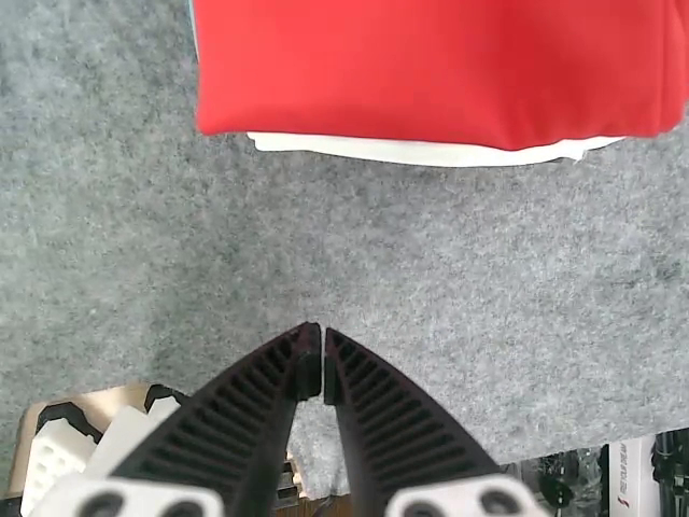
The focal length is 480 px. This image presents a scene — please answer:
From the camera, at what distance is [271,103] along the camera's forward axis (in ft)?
0.474

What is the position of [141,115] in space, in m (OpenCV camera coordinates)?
(-0.090, -0.060, 0.205)

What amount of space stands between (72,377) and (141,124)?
5.15 inches

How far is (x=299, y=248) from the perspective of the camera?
0.229 m

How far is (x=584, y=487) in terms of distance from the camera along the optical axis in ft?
3.800

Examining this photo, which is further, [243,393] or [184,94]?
[184,94]

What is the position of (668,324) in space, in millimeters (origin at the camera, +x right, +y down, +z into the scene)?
(166, 35, 258)

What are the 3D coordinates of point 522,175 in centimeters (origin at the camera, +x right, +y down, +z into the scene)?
(7.8, -3.9, 22.6)

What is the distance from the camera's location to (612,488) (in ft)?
3.689

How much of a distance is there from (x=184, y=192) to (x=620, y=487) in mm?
1241

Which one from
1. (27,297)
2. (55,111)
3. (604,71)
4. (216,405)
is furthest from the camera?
(27,297)

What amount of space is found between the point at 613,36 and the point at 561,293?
0.493ft

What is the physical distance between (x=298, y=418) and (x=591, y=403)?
16.2cm

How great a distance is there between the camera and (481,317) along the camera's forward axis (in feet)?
0.815

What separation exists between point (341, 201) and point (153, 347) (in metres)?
0.118

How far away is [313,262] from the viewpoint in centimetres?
23.2

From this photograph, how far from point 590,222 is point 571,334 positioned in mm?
61

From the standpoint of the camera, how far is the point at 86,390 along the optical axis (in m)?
0.244

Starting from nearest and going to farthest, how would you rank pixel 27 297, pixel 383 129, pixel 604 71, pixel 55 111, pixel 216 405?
pixel 216 405, pixel 604 71, pixel 383 129, pixel 55 111, pixel 27 297

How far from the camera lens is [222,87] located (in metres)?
0.143

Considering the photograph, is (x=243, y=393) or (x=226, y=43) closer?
(x=243, y=393)

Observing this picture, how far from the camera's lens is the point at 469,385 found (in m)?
0.262

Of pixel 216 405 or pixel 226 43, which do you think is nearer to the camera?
pixel 216 405
